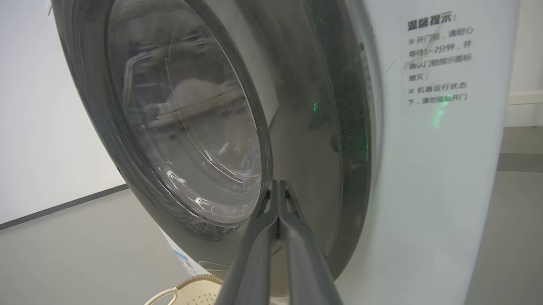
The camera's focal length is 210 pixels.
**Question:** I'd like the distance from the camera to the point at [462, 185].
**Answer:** Roughly 4.2 inches from the viewpoint.

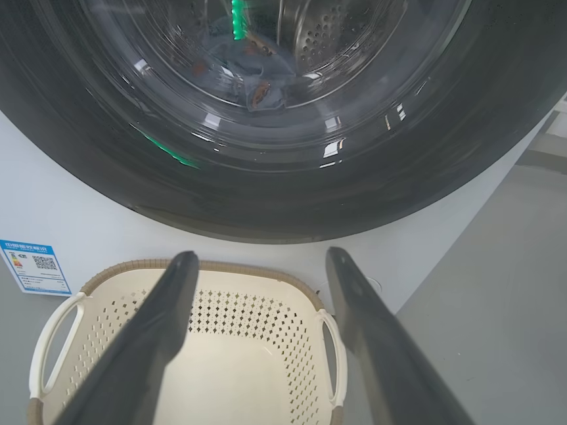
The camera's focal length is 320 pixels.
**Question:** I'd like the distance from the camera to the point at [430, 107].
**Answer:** Roughly 10.4 inches from the viewpoint.

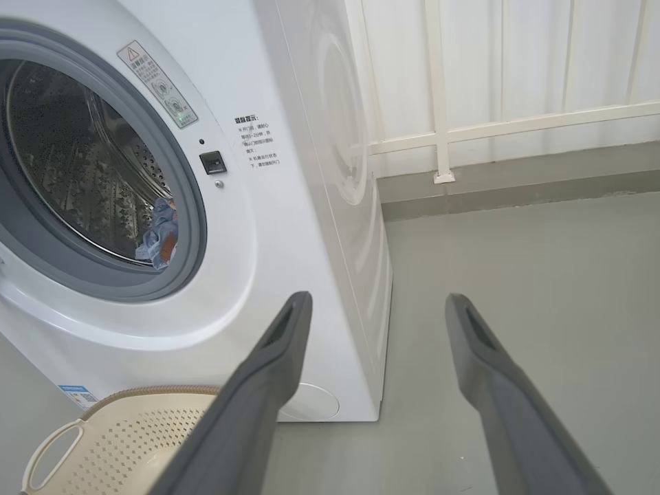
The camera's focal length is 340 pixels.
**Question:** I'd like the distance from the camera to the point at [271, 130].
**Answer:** Roughly 11.9 inches from the viewpoint.

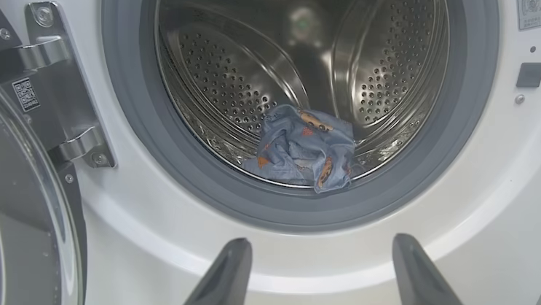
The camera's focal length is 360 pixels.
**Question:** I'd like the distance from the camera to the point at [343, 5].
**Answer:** Roughly 21.9 inches from the viewpoint.

